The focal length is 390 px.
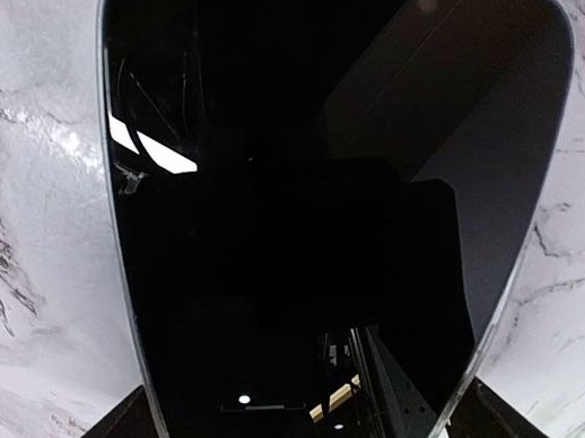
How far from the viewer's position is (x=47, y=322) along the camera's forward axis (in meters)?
0.084

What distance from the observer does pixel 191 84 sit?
0.063 m

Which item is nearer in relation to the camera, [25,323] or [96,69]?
[96,69]

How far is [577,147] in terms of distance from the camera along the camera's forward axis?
7.3cm

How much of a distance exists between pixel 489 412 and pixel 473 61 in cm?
7.3

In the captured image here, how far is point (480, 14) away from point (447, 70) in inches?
0.53

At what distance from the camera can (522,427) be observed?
62 millimetres

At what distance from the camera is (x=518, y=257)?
0.275 feet

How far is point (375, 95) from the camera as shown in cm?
6.6

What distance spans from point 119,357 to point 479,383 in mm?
90

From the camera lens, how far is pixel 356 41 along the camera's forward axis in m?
0.062

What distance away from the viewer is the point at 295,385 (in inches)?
3.50

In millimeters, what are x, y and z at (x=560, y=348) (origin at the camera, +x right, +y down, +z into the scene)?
(86, 42, 101)

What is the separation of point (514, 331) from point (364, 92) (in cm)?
7.9

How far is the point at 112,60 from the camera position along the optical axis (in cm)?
6.1

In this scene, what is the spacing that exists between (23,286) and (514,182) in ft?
0.384

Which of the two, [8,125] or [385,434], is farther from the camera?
[385,434]

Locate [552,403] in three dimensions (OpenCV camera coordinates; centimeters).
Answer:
(9.9, 7.1, 11.4)

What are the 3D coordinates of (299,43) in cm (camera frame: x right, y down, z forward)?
(0.1, -3.0, 6.2)

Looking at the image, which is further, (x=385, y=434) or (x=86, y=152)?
(x=385, y=434)

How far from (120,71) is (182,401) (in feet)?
0.255
